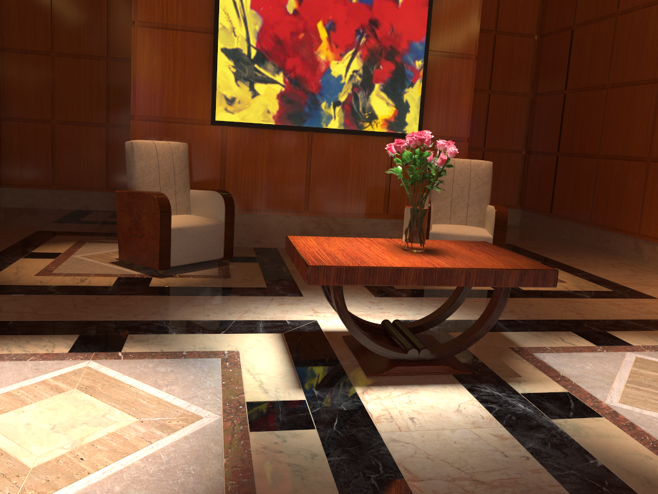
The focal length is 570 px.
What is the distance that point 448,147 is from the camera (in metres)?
2.67

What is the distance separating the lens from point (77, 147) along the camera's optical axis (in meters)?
7.01

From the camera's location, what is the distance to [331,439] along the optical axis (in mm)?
2030

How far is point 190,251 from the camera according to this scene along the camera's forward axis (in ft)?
14.2

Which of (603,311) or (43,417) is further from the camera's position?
(603,311)

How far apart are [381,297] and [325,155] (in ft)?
6.26

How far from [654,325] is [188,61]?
13.7 ft

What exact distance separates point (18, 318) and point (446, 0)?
450 cm

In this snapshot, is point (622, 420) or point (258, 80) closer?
point (622, 420)

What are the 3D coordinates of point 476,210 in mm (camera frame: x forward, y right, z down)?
(5126, 1328, -128)

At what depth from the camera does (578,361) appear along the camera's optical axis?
2.96m

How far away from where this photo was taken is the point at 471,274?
252 cm

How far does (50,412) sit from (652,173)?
19.2 feet

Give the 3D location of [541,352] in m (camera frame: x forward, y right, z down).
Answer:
(3.07, 1.14, 0.69)

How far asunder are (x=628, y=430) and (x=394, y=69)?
3896 millimetres

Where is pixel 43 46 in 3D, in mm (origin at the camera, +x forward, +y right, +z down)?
(6764, -3393, -2107)

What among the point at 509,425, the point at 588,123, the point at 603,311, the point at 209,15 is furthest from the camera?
the point at 588,123

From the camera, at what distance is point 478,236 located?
476 cm

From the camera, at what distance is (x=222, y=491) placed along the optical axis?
1694 mm

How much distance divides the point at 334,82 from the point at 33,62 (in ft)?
12.9

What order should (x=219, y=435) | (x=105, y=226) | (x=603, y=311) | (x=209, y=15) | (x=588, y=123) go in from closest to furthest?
(x=219, y=435), (x=603, y=311), (x=209, y=15), (x=105, y=226), (x=588, y=123)

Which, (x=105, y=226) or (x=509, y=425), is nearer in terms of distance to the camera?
(x=509, y=425)

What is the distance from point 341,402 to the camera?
91.3 inches
